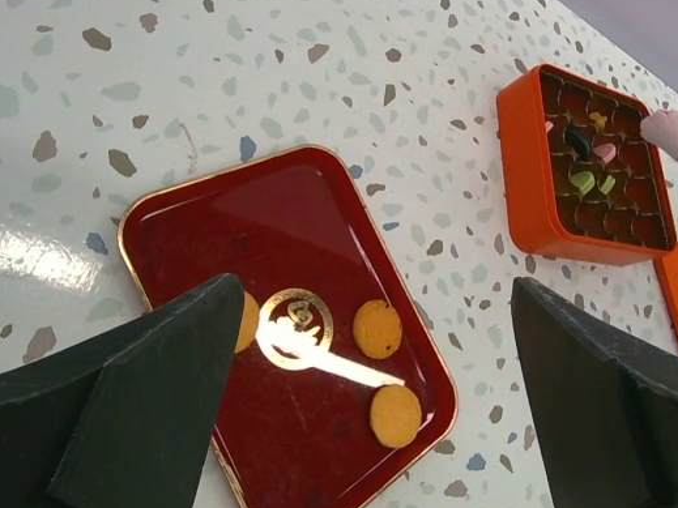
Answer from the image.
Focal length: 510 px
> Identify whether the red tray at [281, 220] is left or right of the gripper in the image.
left
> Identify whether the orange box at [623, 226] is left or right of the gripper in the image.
right
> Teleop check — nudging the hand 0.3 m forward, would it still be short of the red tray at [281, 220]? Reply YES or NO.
NO
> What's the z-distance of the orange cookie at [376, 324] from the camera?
0.381 m
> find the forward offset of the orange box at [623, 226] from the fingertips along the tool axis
0.253 m
